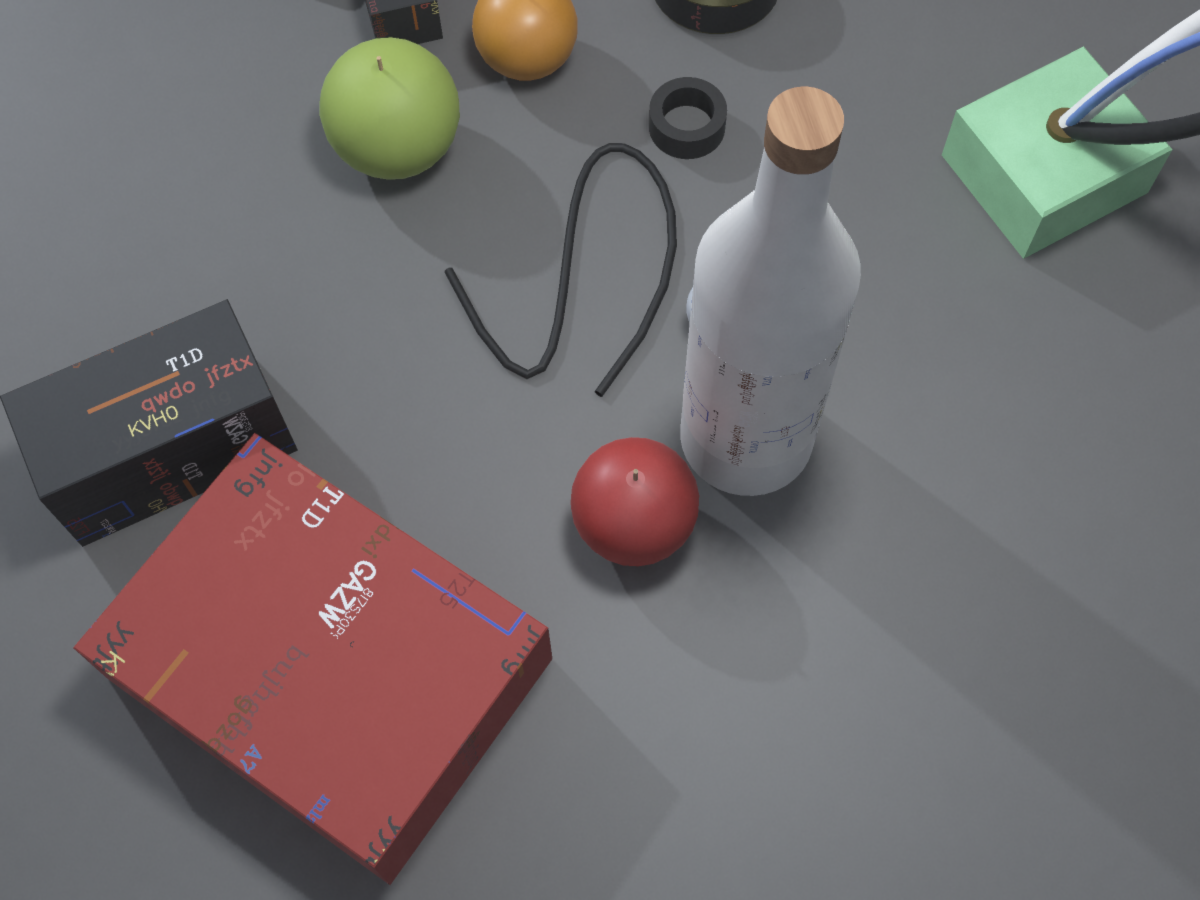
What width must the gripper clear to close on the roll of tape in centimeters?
4.6 cm or so.
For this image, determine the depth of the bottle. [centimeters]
That's 68.8 cm.
